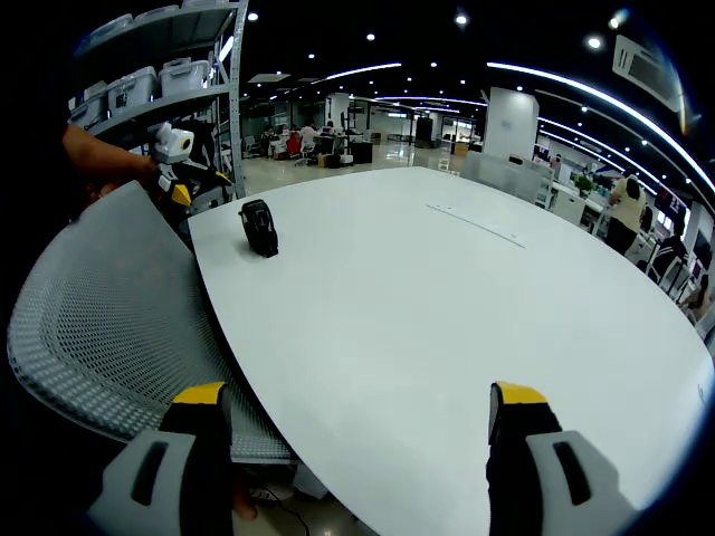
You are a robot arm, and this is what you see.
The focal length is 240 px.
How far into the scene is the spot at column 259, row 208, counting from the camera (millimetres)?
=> Somewhere near 378mm.
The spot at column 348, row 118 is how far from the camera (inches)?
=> It's about 189.3in away.
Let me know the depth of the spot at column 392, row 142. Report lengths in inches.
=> The spot at column 392, row 142 sits about 209.2in away.
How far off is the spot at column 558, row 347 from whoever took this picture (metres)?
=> 0.236m or so.
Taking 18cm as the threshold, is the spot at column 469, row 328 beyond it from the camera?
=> Yep.
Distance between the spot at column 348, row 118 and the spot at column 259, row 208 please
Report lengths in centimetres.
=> Estimated: 576.1cm.
